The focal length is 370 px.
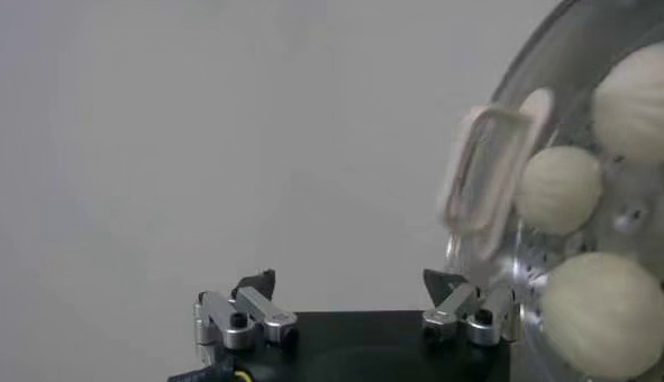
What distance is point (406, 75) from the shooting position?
22.44 inches

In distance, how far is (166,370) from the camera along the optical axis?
63.8 centimetres

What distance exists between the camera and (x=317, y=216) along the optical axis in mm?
600

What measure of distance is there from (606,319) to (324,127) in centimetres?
44.2

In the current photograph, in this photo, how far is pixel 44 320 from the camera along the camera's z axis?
0.63 m

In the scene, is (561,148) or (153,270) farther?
(153,270)

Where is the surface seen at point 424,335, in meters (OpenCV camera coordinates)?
(0.039, 0.061, 0.156)

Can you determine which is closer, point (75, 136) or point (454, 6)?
point (454, 6)

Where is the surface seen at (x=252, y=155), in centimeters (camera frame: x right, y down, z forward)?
(-12.8, -5.7, 59.3)

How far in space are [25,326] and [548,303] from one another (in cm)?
79.6

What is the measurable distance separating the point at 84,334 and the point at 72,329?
0.02 m

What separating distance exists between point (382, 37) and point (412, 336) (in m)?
0.51

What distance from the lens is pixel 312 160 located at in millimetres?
590

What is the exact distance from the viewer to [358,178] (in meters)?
0.59

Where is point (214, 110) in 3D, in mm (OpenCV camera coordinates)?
(-189, -128, 588)

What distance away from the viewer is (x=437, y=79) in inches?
22.42

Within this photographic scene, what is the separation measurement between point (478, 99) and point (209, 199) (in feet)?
1.50

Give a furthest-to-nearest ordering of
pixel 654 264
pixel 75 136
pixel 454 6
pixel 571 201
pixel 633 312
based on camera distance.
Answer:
pixel 75 136 > pixel 454 6 > pixel 571 201 > pixel 654 264 > pixel 633 312

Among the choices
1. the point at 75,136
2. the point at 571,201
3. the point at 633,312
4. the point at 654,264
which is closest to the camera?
the point at 633,312

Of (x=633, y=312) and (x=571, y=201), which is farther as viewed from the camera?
(x=571, y=201)

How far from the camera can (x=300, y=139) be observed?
0.59 m

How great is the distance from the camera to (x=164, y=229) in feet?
2.01

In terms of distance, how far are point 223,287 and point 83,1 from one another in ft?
1.67
